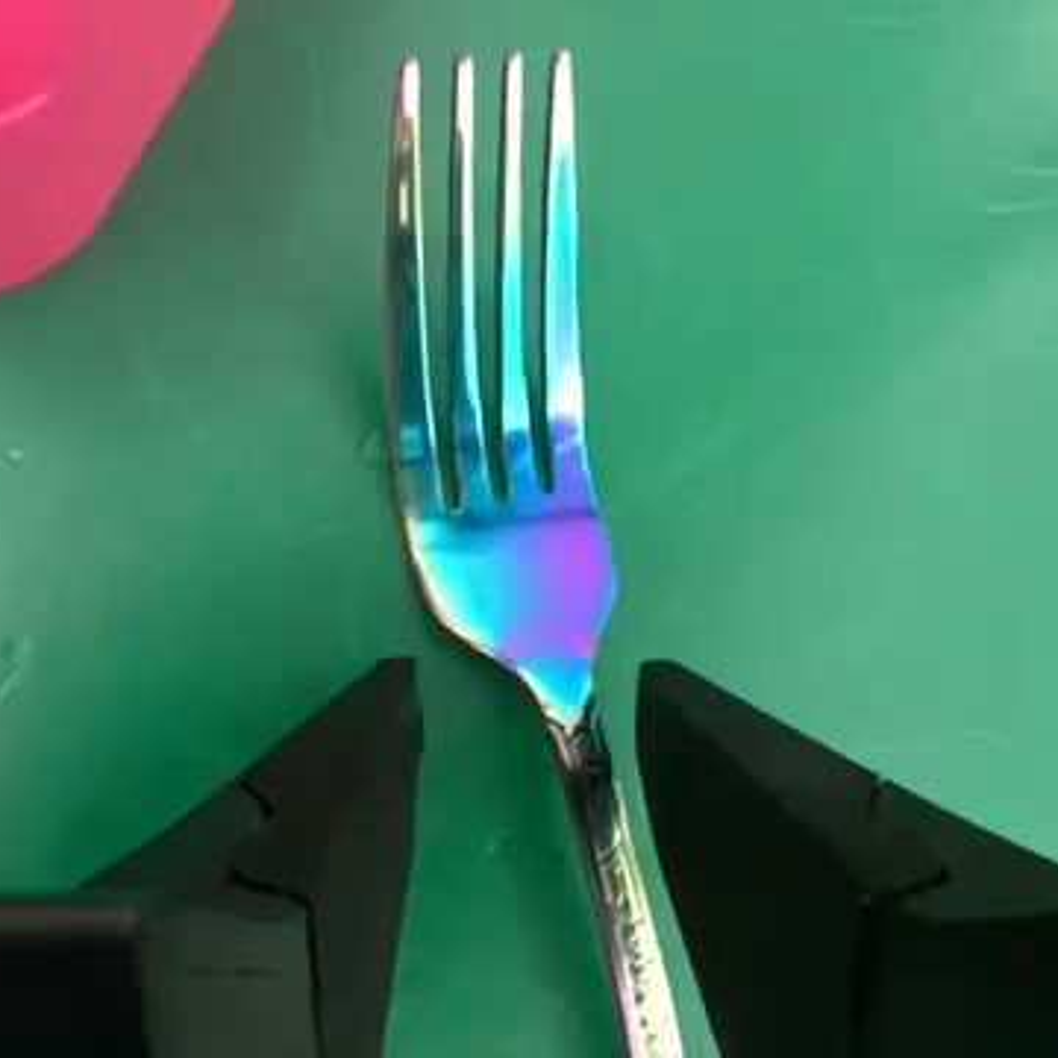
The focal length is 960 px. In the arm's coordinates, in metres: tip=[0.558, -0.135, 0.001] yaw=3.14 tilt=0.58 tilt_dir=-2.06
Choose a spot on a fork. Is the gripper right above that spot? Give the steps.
Fork: at (504, 530)
Going straight down, the gripper lands at: (521, 704)
Error right in the image ≈ -0.007 m
Error up in the image ≈ 0.017 m
Image right, in the arm's axes = (cos(yaw), sin(yaw)) = (cos(3.14), sin(3.14)) = (-1.000, 0.002)
Image up, in the arm's axes = (-sin(yaw), cos(yaw)) = (-0.002, -1.000)
Move = error right * image right + error up * image up = -0.007 * (-1.000, 0.002) + 0.017 * (-0.002, -1.000) = (0.007, -0.017) m
New position = tip + move = (0.558, -0.135) + (0.007, -0.017) = (0.565, -0.152) m
Distance to move = sqrt(0.007^2 + (-0.017)^2) = 0.018 m
Lined up (within 0.02 m)? 0.018 < 0.02, so yes
